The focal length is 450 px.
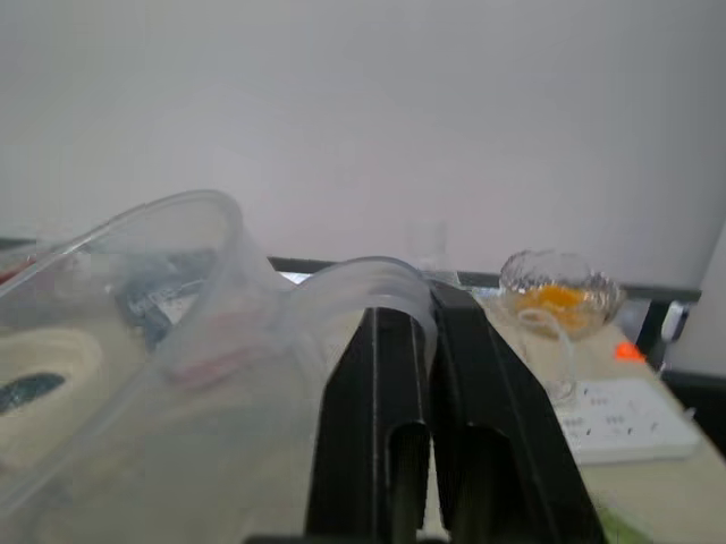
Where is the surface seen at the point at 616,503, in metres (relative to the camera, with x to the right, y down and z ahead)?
(0.211, 0.191, 0.363)

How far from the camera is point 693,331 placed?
2.765 feet

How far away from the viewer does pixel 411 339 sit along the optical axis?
7.2 cm

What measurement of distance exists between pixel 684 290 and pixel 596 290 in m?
0.345

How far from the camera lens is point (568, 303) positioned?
0.599 m

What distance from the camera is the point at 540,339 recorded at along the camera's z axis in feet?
1.884

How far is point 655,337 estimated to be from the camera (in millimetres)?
876

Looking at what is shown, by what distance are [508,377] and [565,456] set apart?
0.012 m

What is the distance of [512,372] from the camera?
67 millimetres

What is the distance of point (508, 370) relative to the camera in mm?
67

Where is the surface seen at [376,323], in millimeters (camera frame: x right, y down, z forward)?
(3, 9, 75)

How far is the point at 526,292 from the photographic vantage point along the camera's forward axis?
0.620 meters

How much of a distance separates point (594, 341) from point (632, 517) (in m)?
0.263

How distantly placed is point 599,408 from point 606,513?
0.390 feet

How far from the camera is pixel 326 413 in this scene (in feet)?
0.214

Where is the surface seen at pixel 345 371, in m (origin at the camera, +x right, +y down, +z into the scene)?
(-0.002, 0.016, 0.069)
